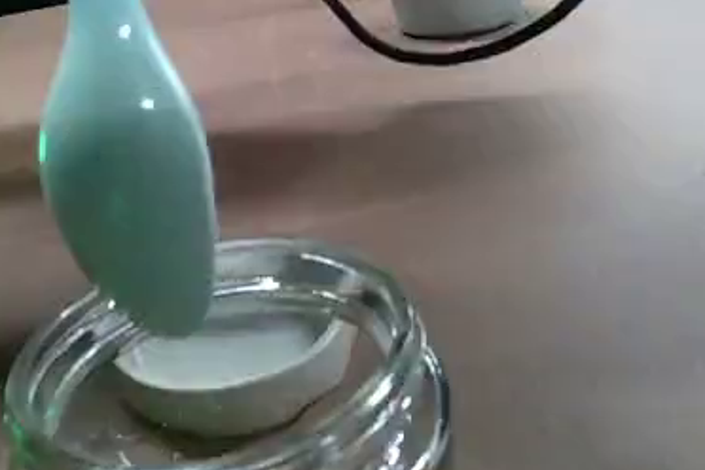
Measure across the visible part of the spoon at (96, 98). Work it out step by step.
Actual size ≈ 3.0 cm
Endpoints: (44, 103), (186, 91)
Size in pixels = √((186 - 44)² + (103 - 91)²) = 143 px
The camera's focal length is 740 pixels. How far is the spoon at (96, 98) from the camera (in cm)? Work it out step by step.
Depth = focal length × actual size / size in pixels = 740 × 3.0 / 143 = 15.5 cm
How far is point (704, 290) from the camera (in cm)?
23.7
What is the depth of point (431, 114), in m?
0.428
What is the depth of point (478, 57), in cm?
50.9
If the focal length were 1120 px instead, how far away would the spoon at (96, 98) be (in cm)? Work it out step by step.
Depth = focal length × actual size / size in pixels = 1120 × 3.0 / 143 = 23.5 cm
